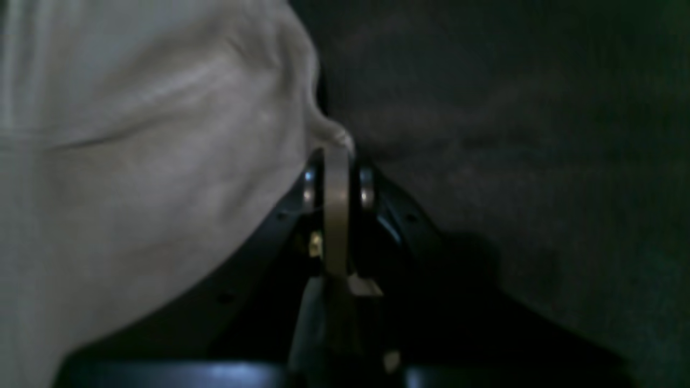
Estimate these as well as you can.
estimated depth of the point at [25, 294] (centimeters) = 16
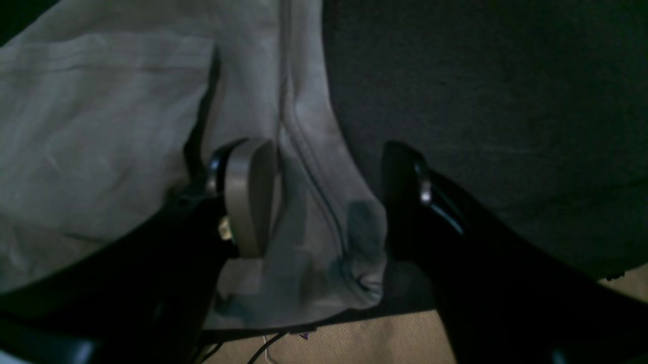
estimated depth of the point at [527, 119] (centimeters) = 15
